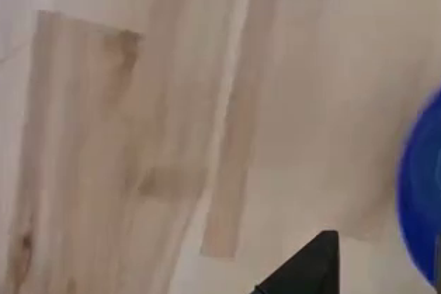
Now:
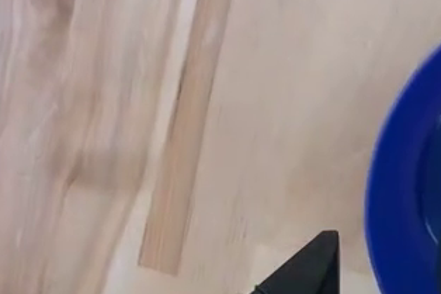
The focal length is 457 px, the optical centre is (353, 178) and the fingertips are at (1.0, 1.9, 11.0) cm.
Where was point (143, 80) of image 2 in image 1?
[199, 110]
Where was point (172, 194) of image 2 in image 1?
[227, 196]
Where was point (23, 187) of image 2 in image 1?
[100, 202]
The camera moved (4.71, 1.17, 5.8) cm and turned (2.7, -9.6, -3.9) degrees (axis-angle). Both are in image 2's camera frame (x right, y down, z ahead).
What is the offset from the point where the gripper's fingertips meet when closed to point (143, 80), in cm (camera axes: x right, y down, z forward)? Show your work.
Match in image 1: (199, 110)
Lens distortion: small
Without the rotation = (199, 110) rotated by (-2.7, 9.6, 3.9) degrees = (285, 127)
Disparity in x = 285 - 143 = 142 px
Pixels from centre = 285 - 353 = -68 px
Depth = (focal length × move right - pixels from centre × move ahead) / disparity = (457 × 4.71 - (-68) × 5.8) / 142 = (2152.47 - (-394.4)) / 142 = 2546.87 / 142 = 17.9 cm
Right of the camera = (x - centre x) × depth / focal length = (143 - 353) × 17.9 / 457 = -8.2 cm
Down from the camera = (y - centre y) × depth / focal length = (80 - 178) × 17.9 / 457 = -3.8 cm
From the fingertips = (right, down, depth) - fingertips = (-8.2, -3.8, 17.9) - (1.0, 1.9, 11.0) = (-9.2, -5.7, 6.9) cm
If I closed now, would that point be between the fingertips? no
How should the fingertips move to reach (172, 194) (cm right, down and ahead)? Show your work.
Match in image 1: (227, 196)
Lens distortion: small
Without the rotation = (227, 196) rotated by (-2.7, 9.6, 3.9) degrees = (305, 211)
Disparity in x = 305 - 172 = 133 px
Pixels from centre = 305 - 353 = -48 px
Depth = (focal length × move right - pixels from centre × move ahead) / disparity = (457 × 4.71 - (-48) × 5.8) / 133 = (2152.47 - (-278.4)) / 133 = 2430.87 / 133 = 18.3 cm
Right of the camera = (x - centre x) × depth / focal length = (172 - 353) × 18.3 / 457 = -7.2 cm
Down from the camera = (y - centre y) × depth / focal length = (194 - 178) × 18.3 / 457 = 0.6 cm
From the fingertips = (right, down, depth) - fingertips = (-7.2, 0.6, 18.3) - (1.0, 1.9, 11.0) = (-8.2, -1.3, 7.3) cm
If I closed now, would that point be between the fingertips? no
